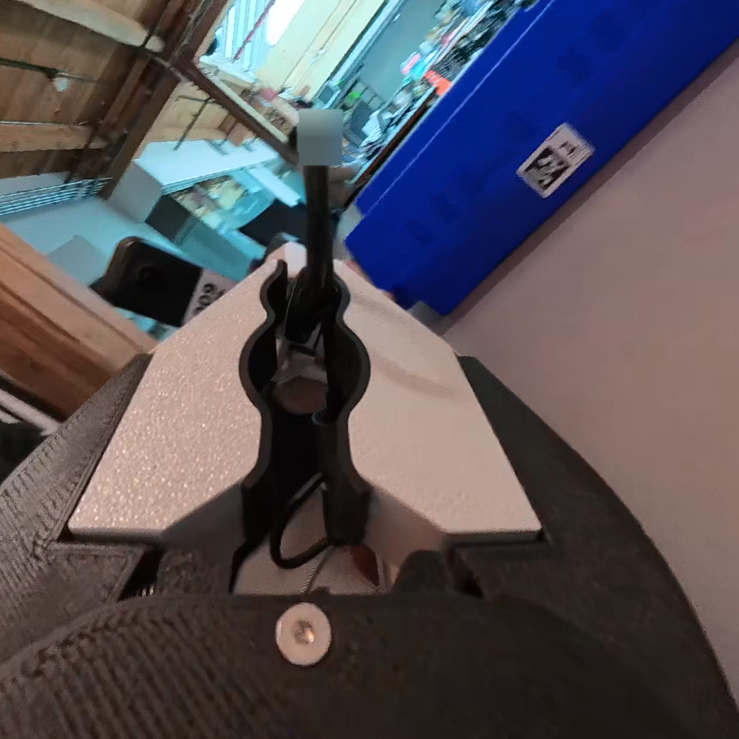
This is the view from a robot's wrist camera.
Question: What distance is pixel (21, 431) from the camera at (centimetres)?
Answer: 46 cm.

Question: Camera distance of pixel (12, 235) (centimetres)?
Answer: 88 cm.

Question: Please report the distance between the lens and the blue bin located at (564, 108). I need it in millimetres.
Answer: 309 mm.

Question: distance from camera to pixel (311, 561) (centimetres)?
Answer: 31 cm.

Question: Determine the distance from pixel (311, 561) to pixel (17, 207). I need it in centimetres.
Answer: 488 cm.

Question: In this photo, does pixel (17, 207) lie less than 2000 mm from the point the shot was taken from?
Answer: Nope.

